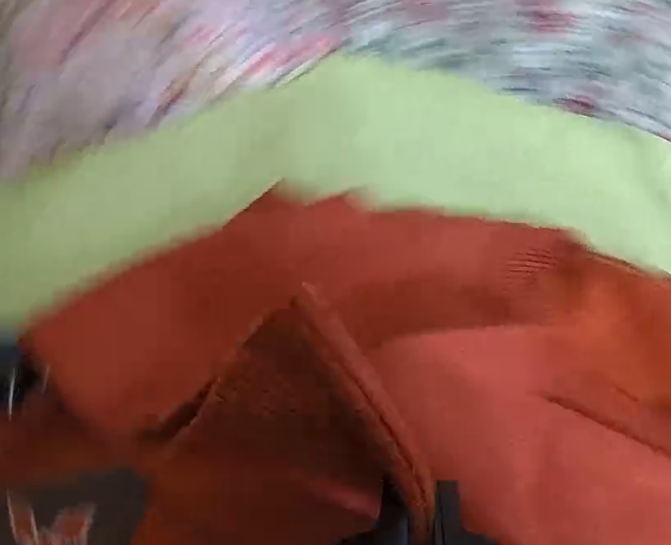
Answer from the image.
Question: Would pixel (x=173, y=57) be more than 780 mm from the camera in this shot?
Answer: No.

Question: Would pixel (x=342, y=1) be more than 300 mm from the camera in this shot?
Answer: Yes.

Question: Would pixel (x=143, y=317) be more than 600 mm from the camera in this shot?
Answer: No.

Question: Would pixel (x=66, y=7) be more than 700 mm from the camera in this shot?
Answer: No.

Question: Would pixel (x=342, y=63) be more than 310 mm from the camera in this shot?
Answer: Yes.

